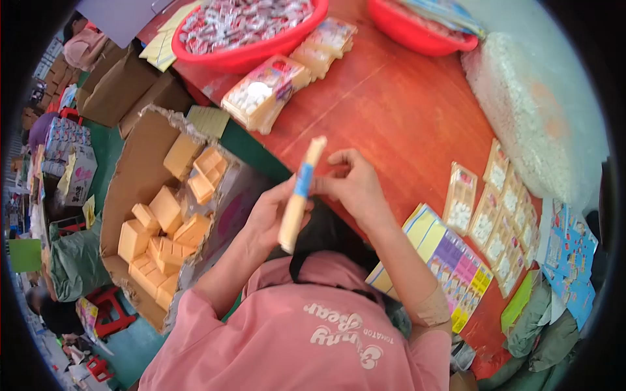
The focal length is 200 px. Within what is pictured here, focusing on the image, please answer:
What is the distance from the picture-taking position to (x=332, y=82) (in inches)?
13.29

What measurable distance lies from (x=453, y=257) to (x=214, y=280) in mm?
448

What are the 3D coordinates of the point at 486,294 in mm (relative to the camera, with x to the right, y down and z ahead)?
(456, 226, 314)

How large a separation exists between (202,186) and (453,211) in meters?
0.59

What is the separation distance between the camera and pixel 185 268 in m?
0.34

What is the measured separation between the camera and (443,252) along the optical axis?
32.2 cm

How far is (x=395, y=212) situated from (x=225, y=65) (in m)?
0.43

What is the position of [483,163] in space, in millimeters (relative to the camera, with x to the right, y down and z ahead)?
(413, -98, 324)

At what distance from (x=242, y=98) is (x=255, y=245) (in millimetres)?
225

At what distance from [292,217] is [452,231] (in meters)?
0.32

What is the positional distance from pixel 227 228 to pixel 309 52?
15.50 inches

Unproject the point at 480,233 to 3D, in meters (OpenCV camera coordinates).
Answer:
(0.378, 0.060, 0.312)

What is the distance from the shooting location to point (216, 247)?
0.38 metres

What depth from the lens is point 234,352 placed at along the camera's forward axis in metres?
0.14

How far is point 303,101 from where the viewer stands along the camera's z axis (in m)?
0.34

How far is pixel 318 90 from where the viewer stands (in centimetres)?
33.8

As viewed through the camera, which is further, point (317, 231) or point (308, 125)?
point (317, 231)

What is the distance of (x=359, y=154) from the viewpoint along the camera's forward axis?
26.3 cm

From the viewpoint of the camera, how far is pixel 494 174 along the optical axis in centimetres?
31.5
